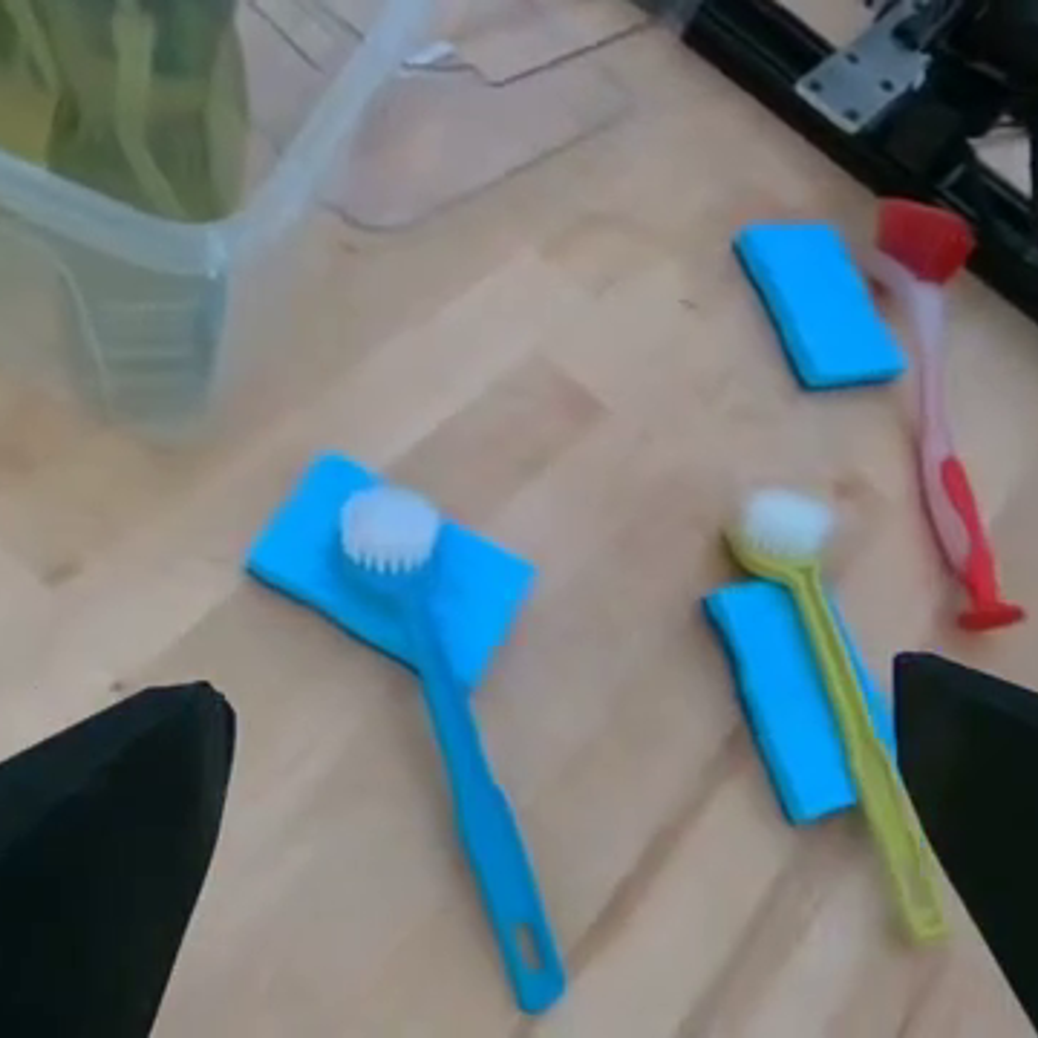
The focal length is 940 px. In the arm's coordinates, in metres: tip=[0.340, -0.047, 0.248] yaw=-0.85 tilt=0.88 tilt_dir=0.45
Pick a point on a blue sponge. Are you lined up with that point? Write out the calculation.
Blue sponge: at (488, 578)
Where the gripper would land if it went straight down: (268, 908)
Gap right in the picture ≈ 0.075 m
Gap up in the picture ≈ 0.127 m
Picture right, in the arm's axes = (cos(yaw), sin(yaw)) = (cos(-0.85), sin(-0.85)) = (0.660, -0.751)
Picture up, in the arm's axes = (-sin(yaw), cos(yaw)) = (0.751, 0.660)
Move = gap right * picture right + gap up * picture up = 0.075 * (0.660, -0.751) + 0.127 * (0.751, 0.660) = (0.145, 0.027) m
Target = tip + move = (0.340, -0.047) + (0.145, 0.027) = (0.485, -0.020) m
Length of the move = sqrt(0.145^2 + 0.027^2) = 0.147 m
Lined up (within 0.02 m)? 0.147 >= 0.02, so no
